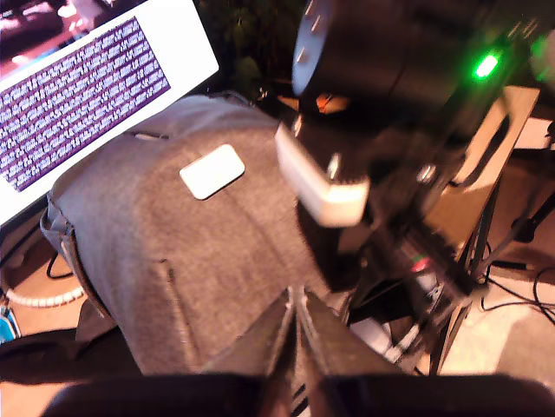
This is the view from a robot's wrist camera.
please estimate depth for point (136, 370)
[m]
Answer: 0.464
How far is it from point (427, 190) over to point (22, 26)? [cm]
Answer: 51.6
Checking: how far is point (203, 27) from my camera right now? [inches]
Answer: 25.9
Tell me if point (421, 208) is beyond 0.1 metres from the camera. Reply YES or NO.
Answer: YES
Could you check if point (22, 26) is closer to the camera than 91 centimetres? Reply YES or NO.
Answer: YES
